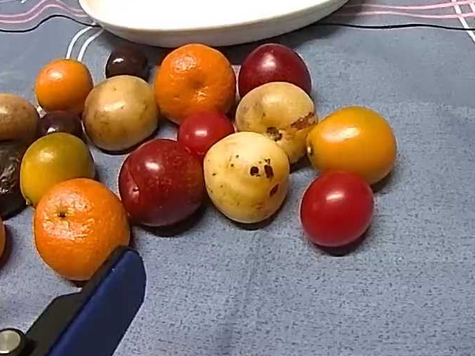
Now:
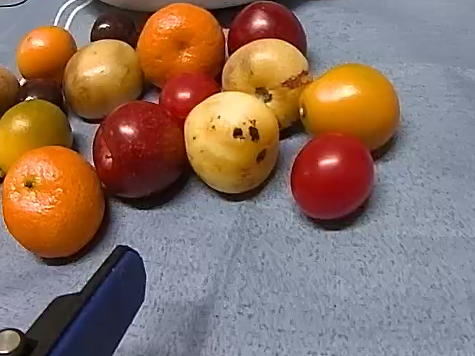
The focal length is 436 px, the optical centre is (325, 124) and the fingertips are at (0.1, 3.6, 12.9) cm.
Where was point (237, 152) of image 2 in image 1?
[254, 188]
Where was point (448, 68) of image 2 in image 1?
[440, 106]
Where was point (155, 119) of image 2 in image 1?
[179, 157]
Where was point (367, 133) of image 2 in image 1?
[368, 170]
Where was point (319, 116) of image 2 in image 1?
[324, 154]
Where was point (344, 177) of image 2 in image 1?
[348, 209]
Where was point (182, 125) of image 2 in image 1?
[202, 161]
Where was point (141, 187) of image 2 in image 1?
[165, 217]
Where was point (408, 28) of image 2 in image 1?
[403, 67]
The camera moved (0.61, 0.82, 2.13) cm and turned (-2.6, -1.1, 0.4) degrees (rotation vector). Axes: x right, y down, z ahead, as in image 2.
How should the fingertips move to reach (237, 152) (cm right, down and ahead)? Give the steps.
In image 1: (254, 188)
Lens distortion: small
Corrected for the turn = (254, 188) rotated by (2.6, 1.1, -0.4) degrees = (263, 168)
Shift in x = 263 − 237 = 26 px
Pixels from centre = 263 − 325 = -62 px
Depth = (focal length × move right − pixels from centre × move ahead) / shift = (436 × 0.61 − (-62) × 2.13) / 26 = (265.96 − (-132.06)) / 26 = 398.02 / 26 = 15.3 cm
Right of the camera = (x − centre x) × depth / focal length = (237 − 325) × 15.3 / 436 = -3.1 cm
Down from the camera = (y − centre y) × depth / focal length = (152 − 124) × 15.3 / 436 = 1.0 cm
Offset = (right, down, depth) − fingertips = (-3.1, 1.0, 15.3) − (0.1, 3.6, 12.9) = (-3.2, -2.6, 2.4) cm
If I closed now, would that point be between the fingertips? no
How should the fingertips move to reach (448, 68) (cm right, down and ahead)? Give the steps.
In image 1: (440, 106)
Lens distortion: too large to triangulate
Depth by eye ≈ 23.0 cm
Right of the camera ≈ 6.7 cm
Down from the camera ≈ -3.1 cm
Offset = (right, down, depth) − fingertips = (6.7, -3.1, 23.0) − (0.1, 3.6, 12.9) = (6.6, -6.7, 10.1) cm
If I closed now, would that point be between the fingertips? no
